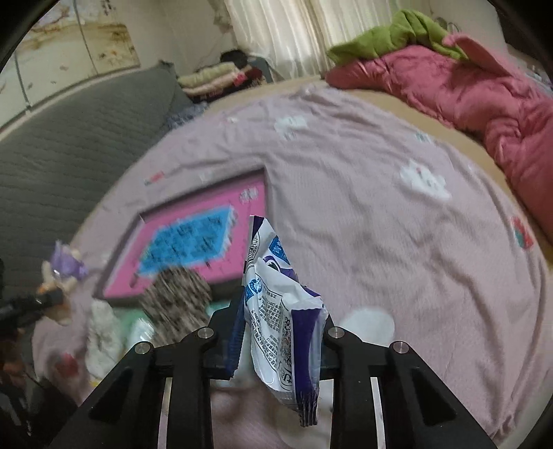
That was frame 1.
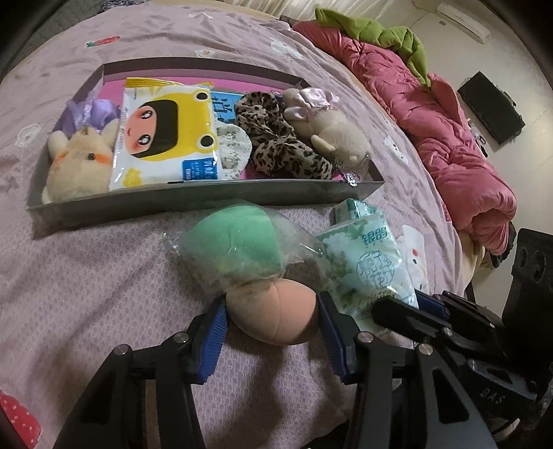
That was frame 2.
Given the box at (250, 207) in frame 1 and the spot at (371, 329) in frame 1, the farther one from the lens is the box at (250, 207) in frame 1.
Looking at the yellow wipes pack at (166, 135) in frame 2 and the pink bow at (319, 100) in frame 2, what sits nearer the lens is the yellow wipes pack.
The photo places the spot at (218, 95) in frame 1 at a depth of 1500 millimeters.
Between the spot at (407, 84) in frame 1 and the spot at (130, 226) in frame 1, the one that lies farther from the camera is the spot at (407, 84) in frame 1.
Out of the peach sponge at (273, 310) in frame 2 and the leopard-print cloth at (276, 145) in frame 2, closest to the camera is the peach sponge.
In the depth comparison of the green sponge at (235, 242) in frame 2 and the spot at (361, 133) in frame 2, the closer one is the green sponge at (235, 242) in frame 2.
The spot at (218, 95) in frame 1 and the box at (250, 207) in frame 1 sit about 1715 millimeters from each other.
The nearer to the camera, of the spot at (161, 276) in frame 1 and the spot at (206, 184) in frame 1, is the spot at (161, 276) in frame 1.
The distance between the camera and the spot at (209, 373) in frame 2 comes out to 71 millimeters.
